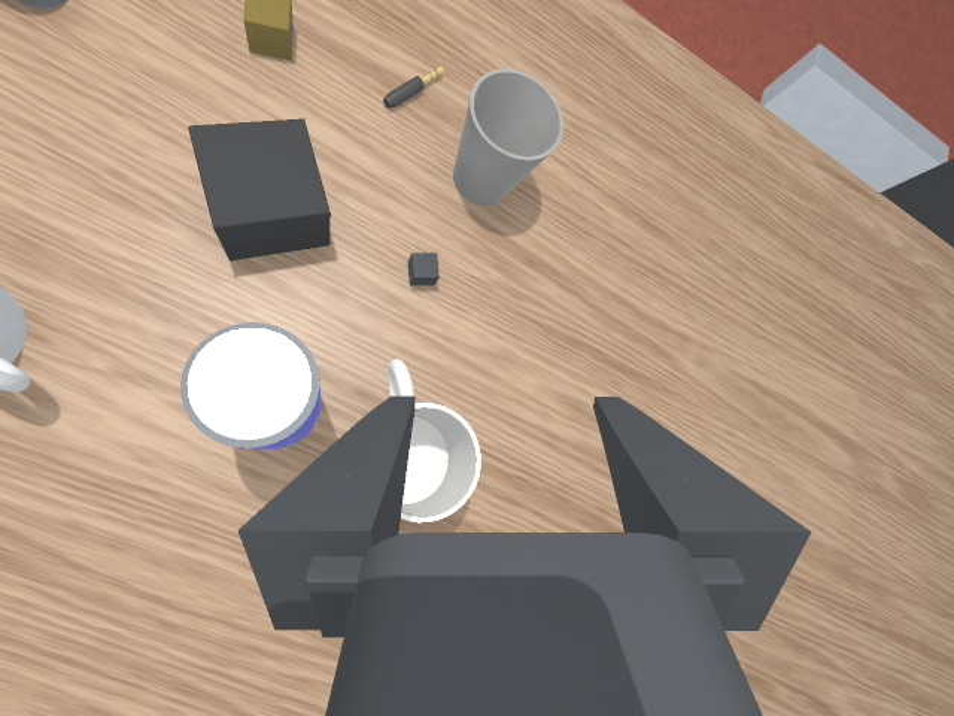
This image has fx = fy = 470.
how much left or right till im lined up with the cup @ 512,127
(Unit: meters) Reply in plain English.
Compared with the fingertips, the cup @ 512,127 sits off to the side by 0.021 m right.

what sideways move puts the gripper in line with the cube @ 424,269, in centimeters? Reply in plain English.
Seen from the wrist camera, the cube @ 424,269 is offset from the fingertips by 5.3 cm left.

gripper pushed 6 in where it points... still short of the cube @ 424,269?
yes

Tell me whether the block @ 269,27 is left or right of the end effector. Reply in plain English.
The side of the gripper that the block @ 269,27 is on is the left.

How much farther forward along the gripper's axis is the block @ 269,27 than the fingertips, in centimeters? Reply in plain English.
Counting only the direction the gripper points, the block @ 269,27 is ahead of the jaw tips by 32.8 cm.

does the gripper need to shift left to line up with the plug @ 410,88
yes

